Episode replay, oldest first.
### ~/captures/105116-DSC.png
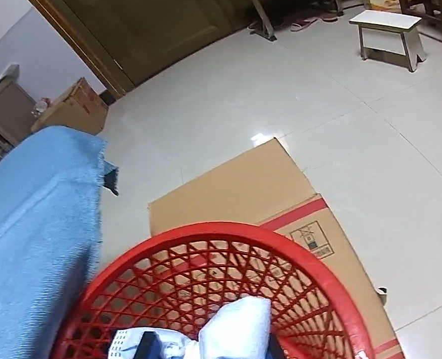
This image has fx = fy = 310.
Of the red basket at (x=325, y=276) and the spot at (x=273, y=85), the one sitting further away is the spot at (x=273, y=85).
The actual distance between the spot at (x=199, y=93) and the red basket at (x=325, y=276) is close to 1.75 metres.
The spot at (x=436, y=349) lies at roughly 0.48 metres from the camera.
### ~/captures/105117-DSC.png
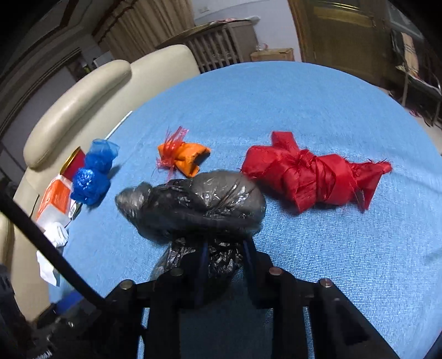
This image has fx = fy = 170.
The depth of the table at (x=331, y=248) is 0.10 metres.
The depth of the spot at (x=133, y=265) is 0.15 metres.
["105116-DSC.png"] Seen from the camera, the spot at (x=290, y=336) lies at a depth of 0.23 metres.
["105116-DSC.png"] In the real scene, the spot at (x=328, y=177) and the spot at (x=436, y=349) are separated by 0.61 metres, point to point.
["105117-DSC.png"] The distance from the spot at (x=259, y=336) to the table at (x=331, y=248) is 0.08 metres.
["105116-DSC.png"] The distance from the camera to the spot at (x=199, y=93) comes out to 1.80 metres.
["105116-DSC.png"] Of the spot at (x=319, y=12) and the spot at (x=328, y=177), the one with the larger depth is the spot at (x=319, y=12).
